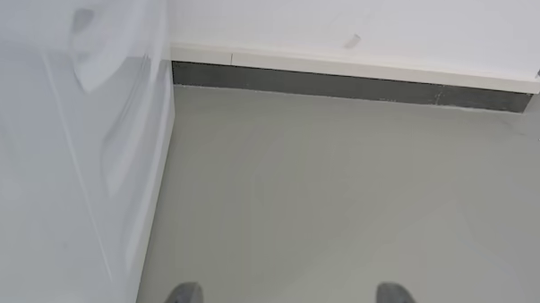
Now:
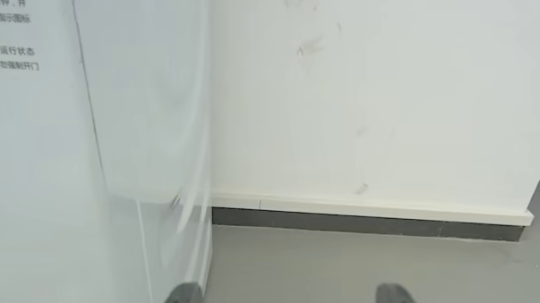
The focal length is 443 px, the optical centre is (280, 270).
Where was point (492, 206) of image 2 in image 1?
[500, 68]
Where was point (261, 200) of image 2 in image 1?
[231, 53]
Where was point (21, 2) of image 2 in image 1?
out of view
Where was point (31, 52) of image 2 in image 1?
out of view
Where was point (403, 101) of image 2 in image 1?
out of view
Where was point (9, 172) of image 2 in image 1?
out of view
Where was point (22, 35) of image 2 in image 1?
out of view
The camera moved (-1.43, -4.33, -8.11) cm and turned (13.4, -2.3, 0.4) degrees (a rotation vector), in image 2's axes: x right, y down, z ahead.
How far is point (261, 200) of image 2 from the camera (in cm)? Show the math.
Match in image 1: (231, 53)
Lens distortion: small
Corrected for the turn = (231, 53) rotated by (-13.4, 2.3, -0.4) degrees = (251, 171)
Disparity in y = 171 - 200 = -29 px
Pixels from centre = 171 - 270 = -99 px
Depth = (focal length * move down - pixels from centre * move ahead) / disparity = (443 * (-4.33) - (-99) * (-8.11)) / (-29) = (-1918.19 - 802.89) / (-29) = -2721.08 / (-29) = 93.8 cm
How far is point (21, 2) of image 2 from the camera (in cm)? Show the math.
Match in image 1: out of view, so can't triangulate
Estimated depth ~ 18.9 cm
